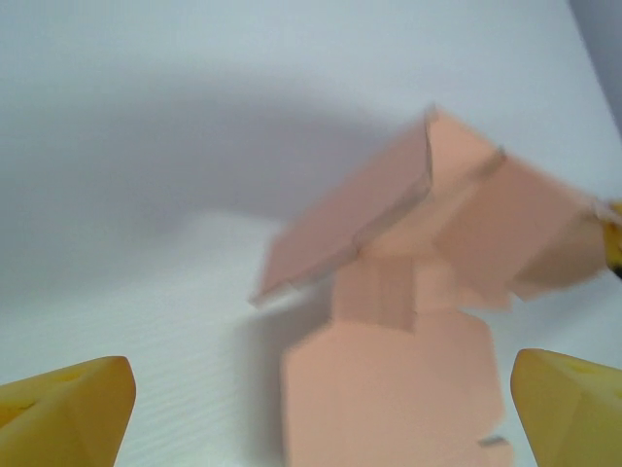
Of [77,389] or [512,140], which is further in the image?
[512,140]

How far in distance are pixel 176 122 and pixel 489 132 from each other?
0.33 m

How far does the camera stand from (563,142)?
1.638ft

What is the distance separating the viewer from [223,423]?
202 mm

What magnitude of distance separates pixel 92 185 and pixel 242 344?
0.386ft

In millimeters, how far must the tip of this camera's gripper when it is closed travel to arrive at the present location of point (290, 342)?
144

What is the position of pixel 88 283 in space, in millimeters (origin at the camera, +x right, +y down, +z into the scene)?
(-108, 25, 186)

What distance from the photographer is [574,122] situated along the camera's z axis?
1.758 feet

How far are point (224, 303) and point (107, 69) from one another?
14.9 cm

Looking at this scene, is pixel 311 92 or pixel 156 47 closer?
pixel 156 47

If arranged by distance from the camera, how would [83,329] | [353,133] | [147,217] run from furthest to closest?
[353,133]
[147,217]
[83,329]

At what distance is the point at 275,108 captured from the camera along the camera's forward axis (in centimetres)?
27.0

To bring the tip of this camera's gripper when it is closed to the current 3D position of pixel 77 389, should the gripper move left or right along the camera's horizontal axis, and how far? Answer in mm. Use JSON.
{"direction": "left", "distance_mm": 48}

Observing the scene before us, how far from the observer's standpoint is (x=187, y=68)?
241 mm

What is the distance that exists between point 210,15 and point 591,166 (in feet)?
1.77

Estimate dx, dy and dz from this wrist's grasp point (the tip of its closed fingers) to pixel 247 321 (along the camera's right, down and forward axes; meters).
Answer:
(-0.037, 0.017, 0.130)

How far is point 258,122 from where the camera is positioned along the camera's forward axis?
25.9 cm

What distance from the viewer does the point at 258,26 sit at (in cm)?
27.9

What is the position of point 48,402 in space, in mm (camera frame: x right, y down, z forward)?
(-48, 31, 70)

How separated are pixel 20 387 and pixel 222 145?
18.7 cm

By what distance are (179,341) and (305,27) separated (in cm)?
25.3

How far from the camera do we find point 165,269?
8.11 inches

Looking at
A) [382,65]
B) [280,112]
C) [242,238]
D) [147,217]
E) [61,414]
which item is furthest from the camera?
[382,65]

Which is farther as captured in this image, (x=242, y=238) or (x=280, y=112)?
(x=280, y=112)

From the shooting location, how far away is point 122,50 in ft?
0.73

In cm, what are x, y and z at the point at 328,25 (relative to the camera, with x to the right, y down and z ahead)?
(1.7, -17.4, 31.8)

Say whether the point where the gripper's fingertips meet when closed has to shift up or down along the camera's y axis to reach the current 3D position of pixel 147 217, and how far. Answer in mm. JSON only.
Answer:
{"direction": "up", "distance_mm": 43}
